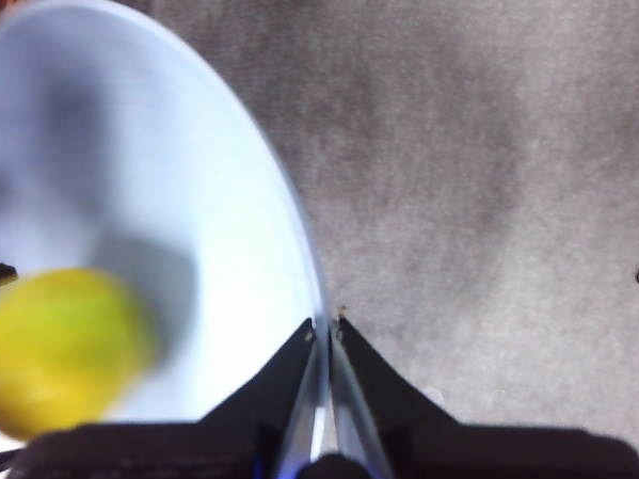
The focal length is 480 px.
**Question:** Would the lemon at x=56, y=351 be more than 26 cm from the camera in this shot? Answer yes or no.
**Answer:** no

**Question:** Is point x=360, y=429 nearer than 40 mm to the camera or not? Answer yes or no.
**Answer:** no

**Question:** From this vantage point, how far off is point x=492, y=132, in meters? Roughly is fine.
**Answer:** 0.19 m

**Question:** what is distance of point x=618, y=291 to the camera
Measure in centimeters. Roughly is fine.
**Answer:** 18 cm

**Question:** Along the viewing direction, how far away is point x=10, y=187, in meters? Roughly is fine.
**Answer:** 0.19 m

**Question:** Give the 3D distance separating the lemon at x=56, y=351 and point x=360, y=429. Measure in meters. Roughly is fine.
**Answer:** 0.12 m

